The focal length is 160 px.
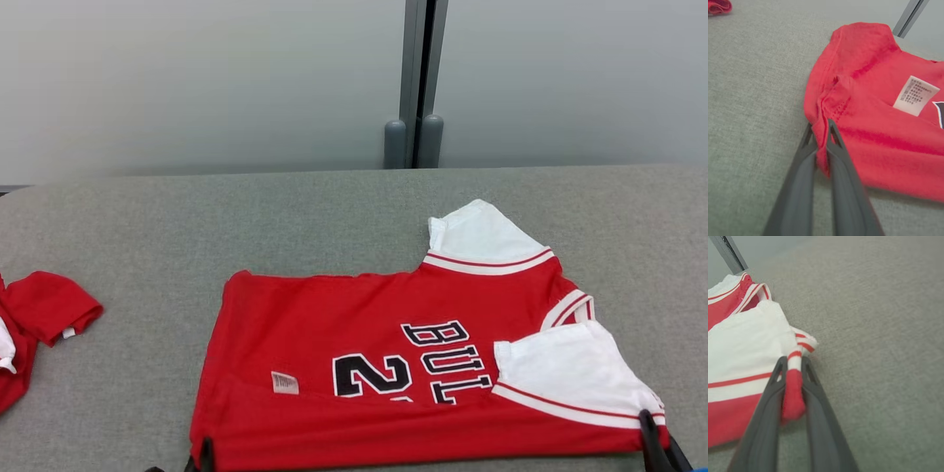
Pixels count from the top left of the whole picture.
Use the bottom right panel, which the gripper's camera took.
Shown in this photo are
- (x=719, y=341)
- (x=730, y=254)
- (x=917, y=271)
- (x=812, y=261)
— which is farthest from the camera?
(x=730, y=254)

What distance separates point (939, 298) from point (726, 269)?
2.256ft

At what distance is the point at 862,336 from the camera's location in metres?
0.138

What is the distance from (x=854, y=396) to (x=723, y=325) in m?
0.156

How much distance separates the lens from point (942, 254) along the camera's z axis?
0.609 ft

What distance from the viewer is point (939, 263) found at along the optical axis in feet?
0.577

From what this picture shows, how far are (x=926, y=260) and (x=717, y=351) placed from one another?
234 millimetres

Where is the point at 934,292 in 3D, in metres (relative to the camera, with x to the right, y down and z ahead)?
(0.092, -0.053, 0.153)

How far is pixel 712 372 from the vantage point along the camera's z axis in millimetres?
131

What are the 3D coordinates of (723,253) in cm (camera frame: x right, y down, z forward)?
(-37.1, -37.1, 52.1)

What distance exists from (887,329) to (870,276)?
79 millimetres

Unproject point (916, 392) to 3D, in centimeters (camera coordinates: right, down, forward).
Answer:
(5.5, 2.4, 10.9)

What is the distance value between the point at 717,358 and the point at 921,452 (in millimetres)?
166

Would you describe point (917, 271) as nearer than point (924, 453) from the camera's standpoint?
No

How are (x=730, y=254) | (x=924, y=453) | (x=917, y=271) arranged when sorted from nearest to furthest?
(x=924, y=453) < (x=917, y=271) < (x=730, y=254)

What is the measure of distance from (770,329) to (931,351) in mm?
127

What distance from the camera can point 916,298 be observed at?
151 mm

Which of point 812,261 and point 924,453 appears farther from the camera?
point 812,261

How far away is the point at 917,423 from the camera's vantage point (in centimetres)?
10.0

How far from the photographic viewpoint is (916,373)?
0.115m

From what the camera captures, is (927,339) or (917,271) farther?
(917,271)

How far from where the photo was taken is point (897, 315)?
5.67 inches

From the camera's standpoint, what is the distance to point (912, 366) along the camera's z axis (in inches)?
4.66
